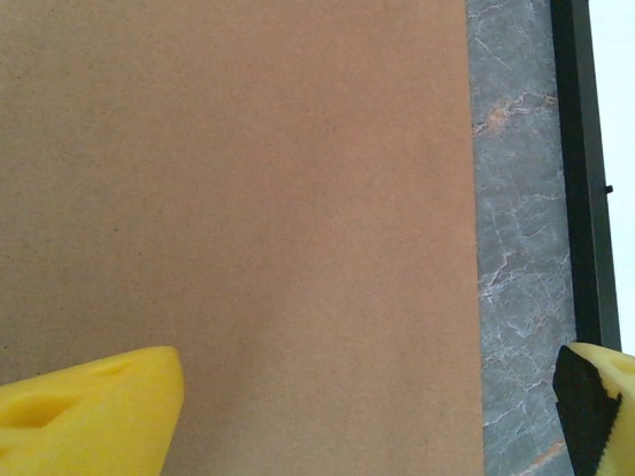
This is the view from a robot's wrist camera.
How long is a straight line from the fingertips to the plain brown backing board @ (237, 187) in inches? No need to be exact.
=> 4 inches
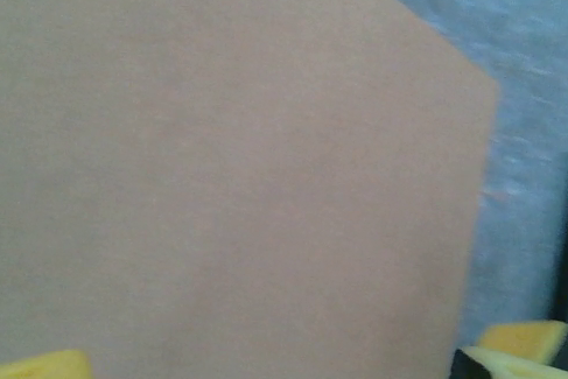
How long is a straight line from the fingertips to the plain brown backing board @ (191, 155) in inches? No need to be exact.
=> 4 inches
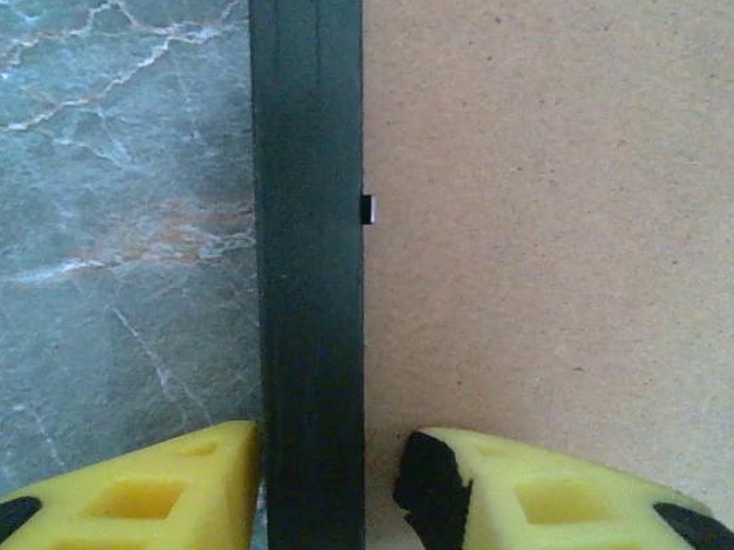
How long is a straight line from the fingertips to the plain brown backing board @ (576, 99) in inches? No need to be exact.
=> 3 inches
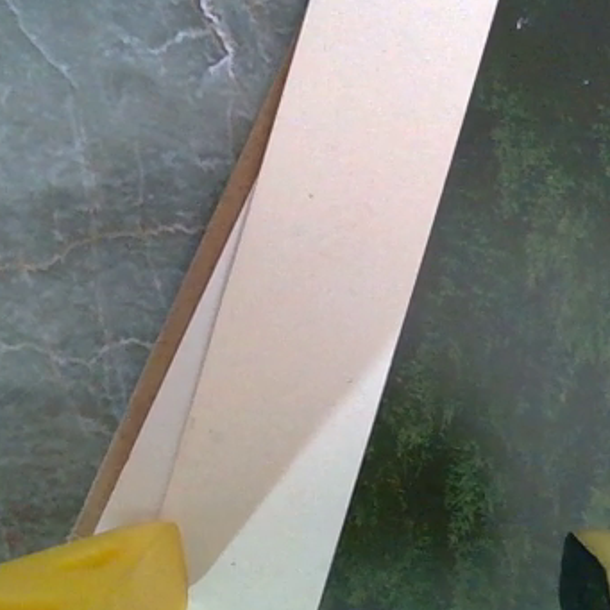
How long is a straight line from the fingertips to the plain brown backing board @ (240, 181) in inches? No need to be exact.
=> 2 inches
